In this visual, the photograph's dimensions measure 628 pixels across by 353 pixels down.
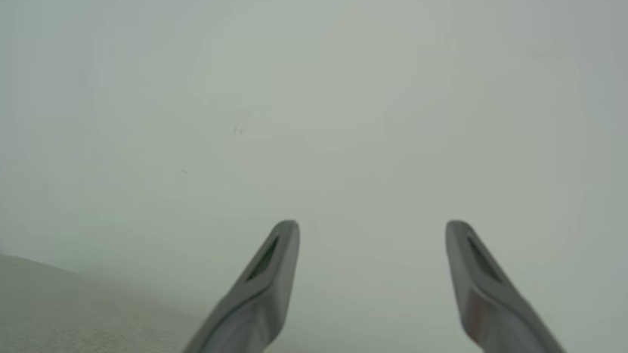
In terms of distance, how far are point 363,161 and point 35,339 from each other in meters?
0.46

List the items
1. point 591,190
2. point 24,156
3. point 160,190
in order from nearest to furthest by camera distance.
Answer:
1. point 591,190
2. point 160,190
3. point 24,156

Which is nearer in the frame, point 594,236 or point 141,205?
point 594,236

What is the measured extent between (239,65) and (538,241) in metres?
0.55

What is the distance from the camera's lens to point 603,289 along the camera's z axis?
454 mm

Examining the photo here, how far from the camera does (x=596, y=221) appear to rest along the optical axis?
455 millimetres

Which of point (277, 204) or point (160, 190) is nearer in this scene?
point (277, 204)

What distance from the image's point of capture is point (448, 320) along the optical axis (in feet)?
1.78

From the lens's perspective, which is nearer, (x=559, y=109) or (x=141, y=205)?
(x=559, y=109)

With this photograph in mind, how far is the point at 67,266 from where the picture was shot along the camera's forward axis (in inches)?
33.68

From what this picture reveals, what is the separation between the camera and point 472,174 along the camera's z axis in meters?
0.52

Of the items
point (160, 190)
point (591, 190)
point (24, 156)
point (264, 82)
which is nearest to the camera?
point (591, 190)

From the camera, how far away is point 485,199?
51.1cm

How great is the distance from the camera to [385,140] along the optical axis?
564 millimetres

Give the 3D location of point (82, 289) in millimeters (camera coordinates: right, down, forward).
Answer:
(-332, 163, 557)

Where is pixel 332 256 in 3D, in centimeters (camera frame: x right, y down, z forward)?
(3.0, 13.4, 61.1)

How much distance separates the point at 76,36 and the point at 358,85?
576 millimetres

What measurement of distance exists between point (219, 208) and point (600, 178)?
1.999 feet

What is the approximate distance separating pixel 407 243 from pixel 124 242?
572 millimetres

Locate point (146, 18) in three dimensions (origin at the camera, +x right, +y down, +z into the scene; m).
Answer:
(-0.293, -0.279, 0.717)

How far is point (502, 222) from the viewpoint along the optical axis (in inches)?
19.83

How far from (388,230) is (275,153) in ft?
0.75

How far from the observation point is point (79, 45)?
784mm
